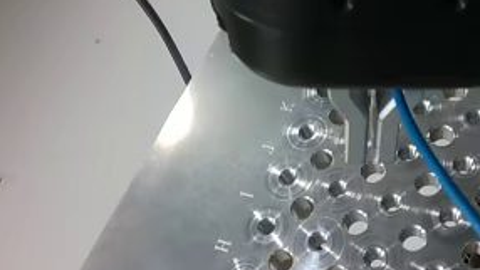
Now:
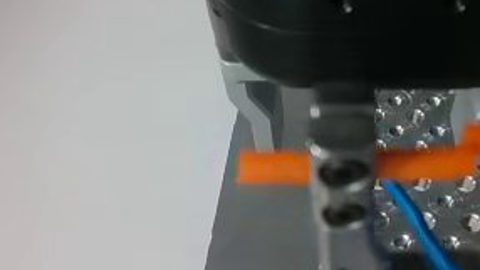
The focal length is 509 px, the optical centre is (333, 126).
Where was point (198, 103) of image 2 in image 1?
out of view
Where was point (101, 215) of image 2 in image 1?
out of view
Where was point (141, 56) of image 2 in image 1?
out of view
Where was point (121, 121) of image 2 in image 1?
out of view
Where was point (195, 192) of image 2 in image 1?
out of view
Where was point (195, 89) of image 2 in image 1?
out of view
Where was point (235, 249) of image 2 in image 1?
out of view
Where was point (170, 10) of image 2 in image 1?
out of view
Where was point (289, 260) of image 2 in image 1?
out of view
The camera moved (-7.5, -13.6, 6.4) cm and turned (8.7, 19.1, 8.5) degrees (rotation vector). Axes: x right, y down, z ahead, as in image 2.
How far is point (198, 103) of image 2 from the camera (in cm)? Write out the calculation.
Same point in image 1: out of view, so can't triangulate
Estimated depth ≈ 27.6 cm
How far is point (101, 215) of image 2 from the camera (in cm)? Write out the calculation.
Same point in image 1: out of view, so can't triangulate
Estimated depth ≈ 23.3 cm
